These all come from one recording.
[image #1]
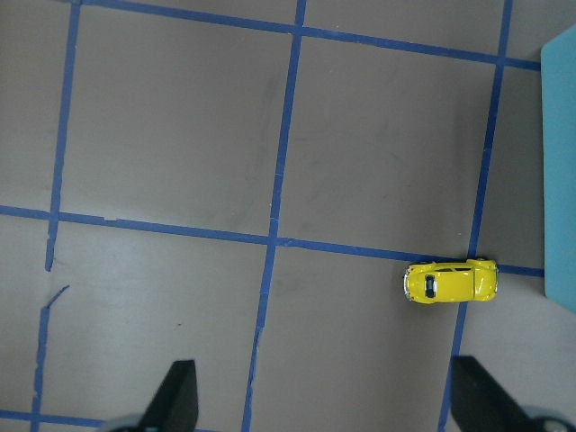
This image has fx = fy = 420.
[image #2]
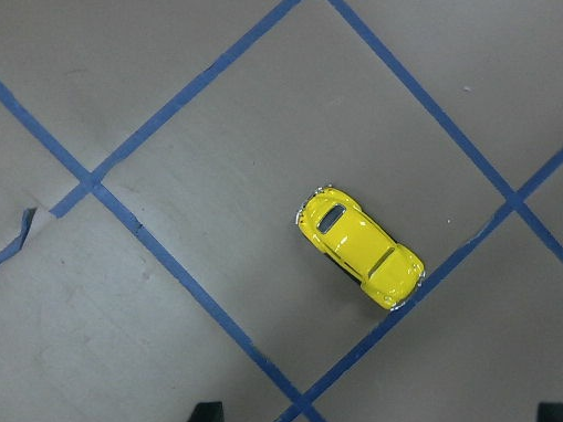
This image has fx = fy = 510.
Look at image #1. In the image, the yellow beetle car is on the right.
